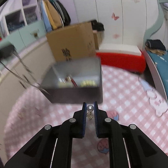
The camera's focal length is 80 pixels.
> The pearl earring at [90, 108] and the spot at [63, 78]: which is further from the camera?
the spot at [63, 78]
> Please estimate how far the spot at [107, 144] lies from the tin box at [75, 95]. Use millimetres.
roughly 118 mm
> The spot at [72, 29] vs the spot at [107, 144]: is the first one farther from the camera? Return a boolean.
true
